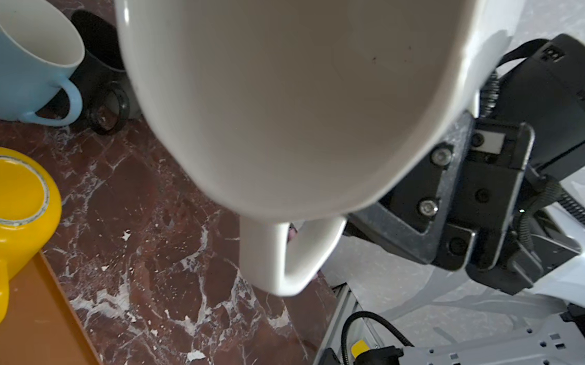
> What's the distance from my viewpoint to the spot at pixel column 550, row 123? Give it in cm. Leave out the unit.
21.6
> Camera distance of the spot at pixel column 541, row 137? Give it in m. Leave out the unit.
0.220
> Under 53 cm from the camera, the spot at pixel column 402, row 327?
No
